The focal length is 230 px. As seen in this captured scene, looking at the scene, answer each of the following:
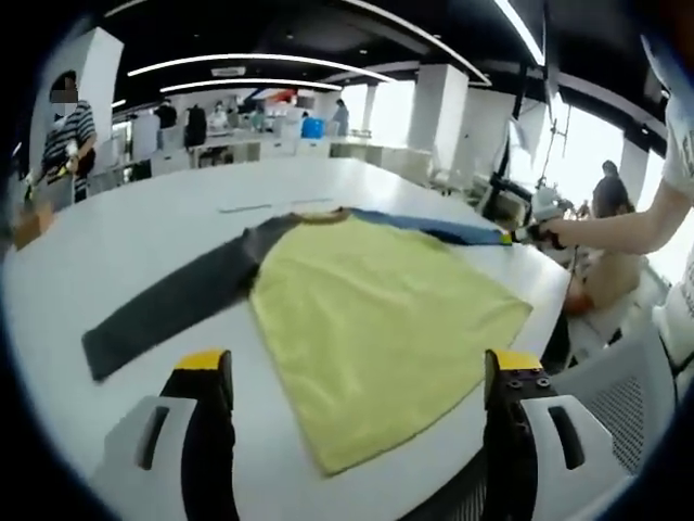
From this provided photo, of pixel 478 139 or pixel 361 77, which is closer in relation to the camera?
pixel 478 139

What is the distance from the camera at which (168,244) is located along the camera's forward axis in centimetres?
31.4

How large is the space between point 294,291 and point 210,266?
13.6cm

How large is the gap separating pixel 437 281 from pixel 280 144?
2308 millimetres

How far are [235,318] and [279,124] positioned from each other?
8.269 feet

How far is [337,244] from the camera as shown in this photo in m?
0.38

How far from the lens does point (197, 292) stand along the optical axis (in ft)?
0.79

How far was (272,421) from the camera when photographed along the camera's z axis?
0.15m

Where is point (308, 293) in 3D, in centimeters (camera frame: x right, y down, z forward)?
(-6.0, 4.5, 27.9)

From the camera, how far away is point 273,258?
321 mm

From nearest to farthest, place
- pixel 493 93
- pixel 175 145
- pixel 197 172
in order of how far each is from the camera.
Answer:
pixel 197 172, pixel 175 145, pixel 493 93

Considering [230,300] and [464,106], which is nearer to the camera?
[230,300]

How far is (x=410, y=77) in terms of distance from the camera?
3.94 m

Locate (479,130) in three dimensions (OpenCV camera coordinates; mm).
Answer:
(2390, -2454, 3521)

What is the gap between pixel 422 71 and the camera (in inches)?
123.96

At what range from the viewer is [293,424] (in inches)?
5.81

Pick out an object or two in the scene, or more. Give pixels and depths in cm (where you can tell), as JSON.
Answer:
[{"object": "white table", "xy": [131, 233]}, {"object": "garment", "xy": [380, 304], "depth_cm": 28.2}]

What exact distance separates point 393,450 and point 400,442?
0.01m
